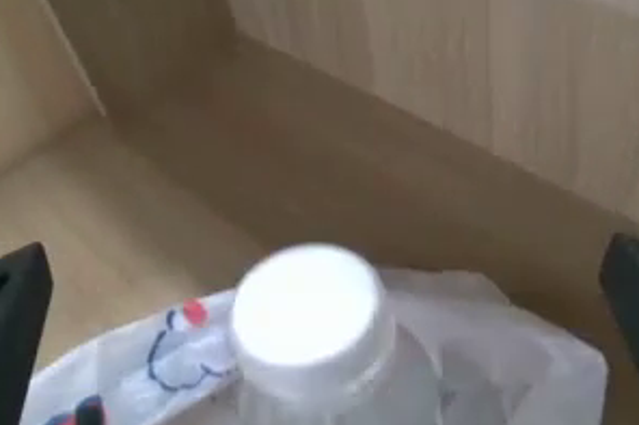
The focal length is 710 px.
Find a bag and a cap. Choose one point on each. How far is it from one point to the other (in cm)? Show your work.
Bag: pixel (521, 374), depth ≈ 28.5 cm
Cap: pixel (309, 313), depth ≈ 16.2 cm
Gap in the image plane ≈ 9.7 cm
Depth gap = 28.5 − 16.2 = 12.3 cm
Distance = √(gap in the image plane² + depth gap²) = √(9.7² + 12.3²) = 15.7 cm
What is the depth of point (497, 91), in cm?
41.9
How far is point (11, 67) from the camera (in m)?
0.551
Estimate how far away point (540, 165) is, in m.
0.425
